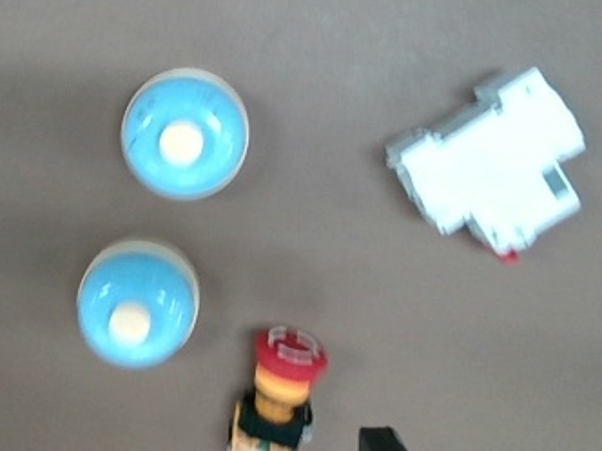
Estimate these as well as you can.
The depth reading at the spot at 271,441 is 371 mm.
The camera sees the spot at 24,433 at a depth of 383 mm.
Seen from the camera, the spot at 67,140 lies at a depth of 349 mm.
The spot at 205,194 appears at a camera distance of 362 mm.
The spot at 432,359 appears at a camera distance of 393 mm.
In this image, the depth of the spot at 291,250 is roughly 373 mm.
